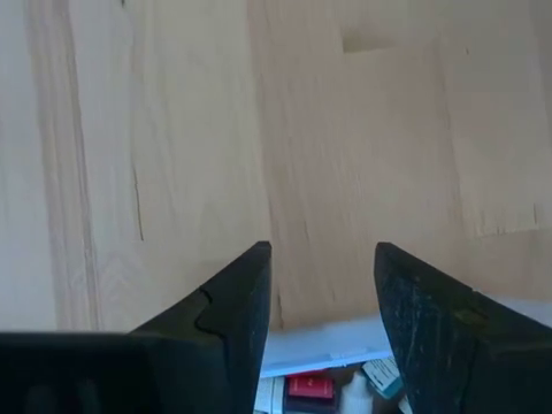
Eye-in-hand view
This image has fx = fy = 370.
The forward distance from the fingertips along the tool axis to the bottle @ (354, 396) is 0.03 m.
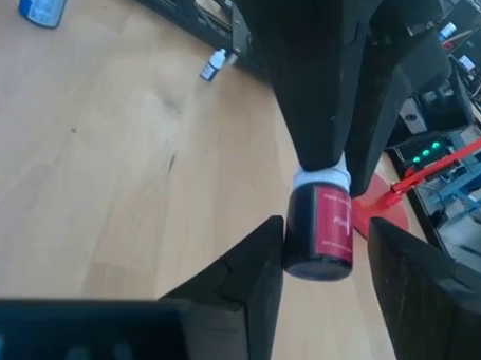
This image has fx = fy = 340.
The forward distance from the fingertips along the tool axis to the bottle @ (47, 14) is 0.27 m.
